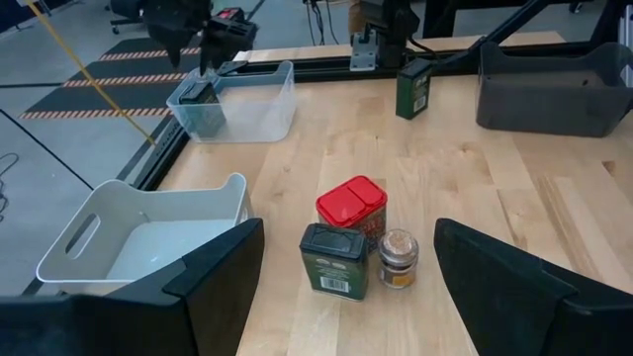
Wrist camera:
1. In a 180-degree rotated copy of this photo, is the gripper to the right of the round jar?
yes
2. In the camera's view, which direction should the gripper travel to get farther from the round jar, right or left?
left
